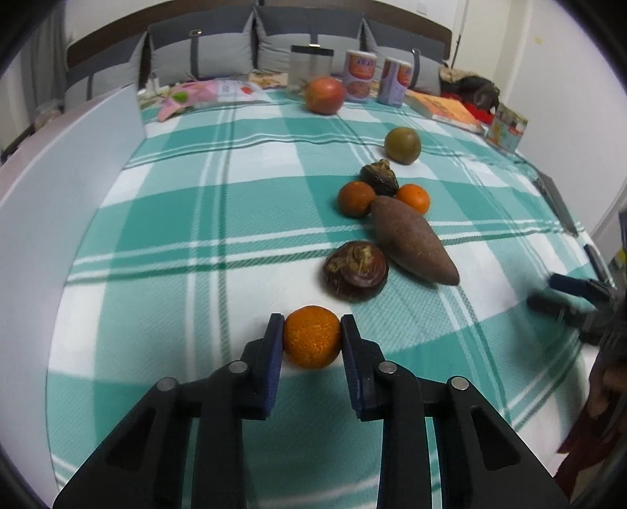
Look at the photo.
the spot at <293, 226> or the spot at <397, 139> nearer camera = the spot at <293, 226>
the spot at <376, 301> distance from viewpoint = 153 mm
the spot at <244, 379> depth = 71 mm
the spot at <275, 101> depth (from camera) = 387 mm
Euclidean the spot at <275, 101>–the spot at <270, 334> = 445 mm
